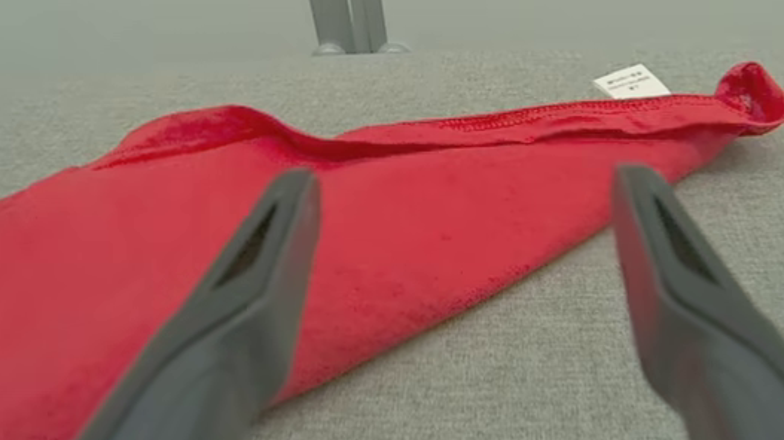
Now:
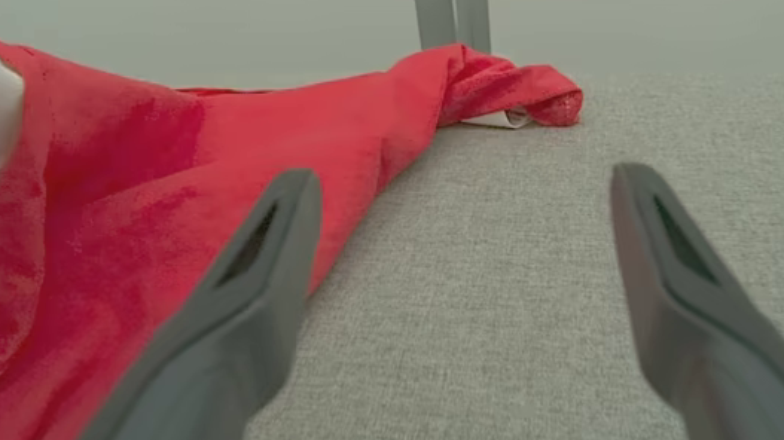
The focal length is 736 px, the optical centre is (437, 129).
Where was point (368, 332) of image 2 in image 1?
hidden
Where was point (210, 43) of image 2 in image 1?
[99, 43]
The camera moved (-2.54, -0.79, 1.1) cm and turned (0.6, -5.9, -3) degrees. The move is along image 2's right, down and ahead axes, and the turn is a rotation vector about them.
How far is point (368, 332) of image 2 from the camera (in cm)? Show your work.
Match in image 1: hidden, so can't triangulate
Depth ≈ 25.0 cm
